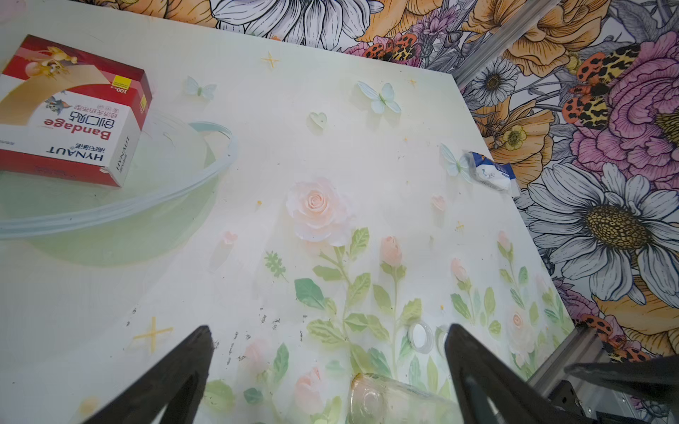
Input: How far should you strafe to line up with the red-and-white box at 74,98?
1: left 27.1 centimetres
2: right 27.1 centimetres
Output: 1
Input: From the hand camera, give the red-and-white box at 74,98's vertical offset from the gripper centerline.
1: down 6.9 centimetres
2: up 6.9 centimetres
Output: 2
Input: Along the gripper's pointing direction, how far is the fingertip plane from the red-and-white box at 74,98?
1: 20.8 centimetres
2: 10.3 centimetres
Output: 1
